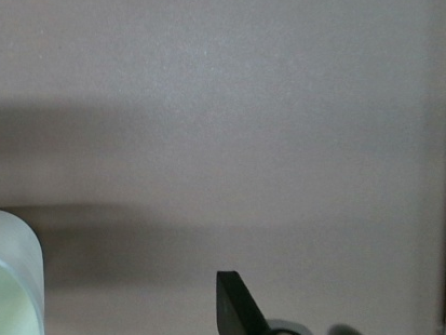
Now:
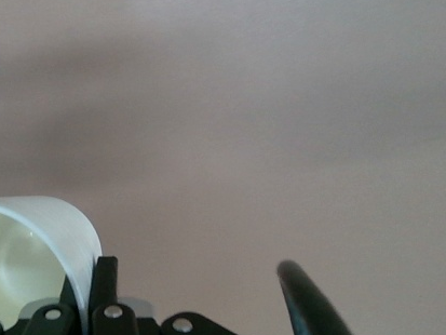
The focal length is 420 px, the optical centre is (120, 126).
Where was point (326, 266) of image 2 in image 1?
out of view
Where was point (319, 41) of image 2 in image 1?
[204, 204]
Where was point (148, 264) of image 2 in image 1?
out of view
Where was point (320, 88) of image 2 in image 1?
[199, 272]
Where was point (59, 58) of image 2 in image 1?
out of view
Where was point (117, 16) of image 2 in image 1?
out of view
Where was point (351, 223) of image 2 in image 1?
out of view
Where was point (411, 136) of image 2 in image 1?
out of view
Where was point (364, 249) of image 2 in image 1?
out of view
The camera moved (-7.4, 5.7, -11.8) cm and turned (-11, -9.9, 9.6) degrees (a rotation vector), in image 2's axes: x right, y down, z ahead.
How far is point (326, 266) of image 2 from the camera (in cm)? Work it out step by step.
Same point in image 1: out of view, so can't triangulate
Estimated depth: about 39.1 cm
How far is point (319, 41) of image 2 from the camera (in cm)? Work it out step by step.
Same point in image 1: (204, 204)
Lens distortion: small
Corrected for the turn = (204, 204) rotated by (11, 9.9, -9.6) degrees = (287, 103)
Disparity in y = 103 - 41 = 62 px
Pixels from centre = 103 - 126 = -23 px
Depth = (focal length * move down - pixels from centre * move ahead) / disparity = (420 * 5.7 - (-23) * (-11.8)) / 62 = (2394 - 271.4) / 62 = 2122.6 / 62 = 34.2 cm
